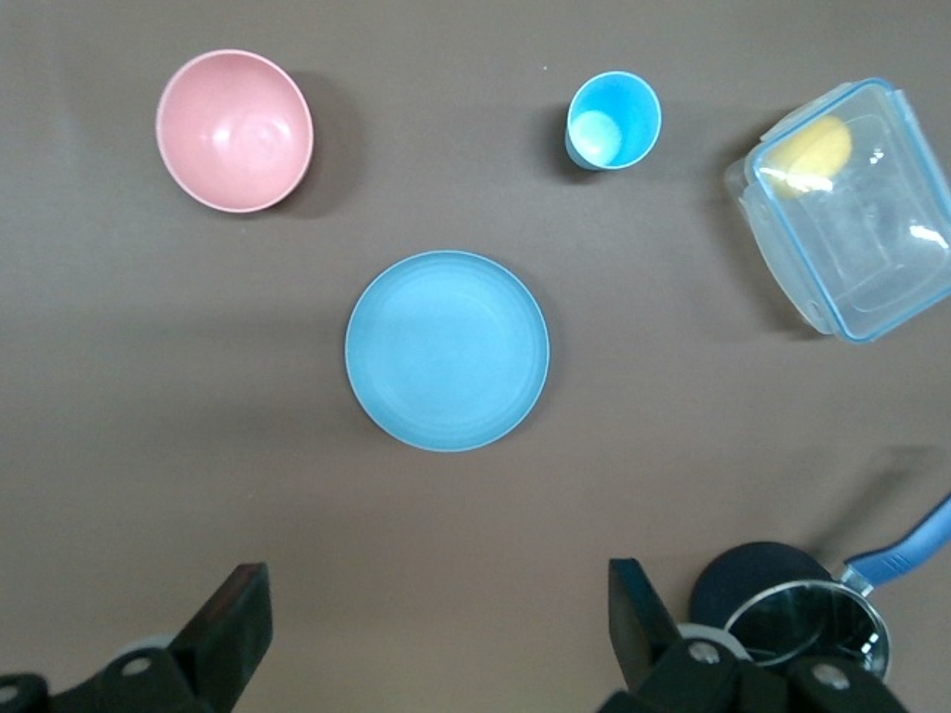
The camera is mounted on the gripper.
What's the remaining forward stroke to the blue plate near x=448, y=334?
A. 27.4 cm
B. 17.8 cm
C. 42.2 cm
C. 42.2 cm
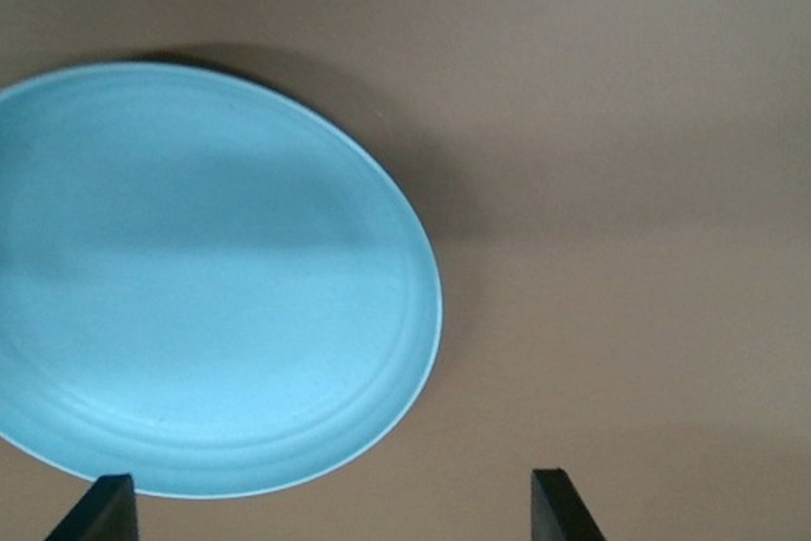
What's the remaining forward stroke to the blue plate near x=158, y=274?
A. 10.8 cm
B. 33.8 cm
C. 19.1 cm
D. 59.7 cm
A. 10.8 cm
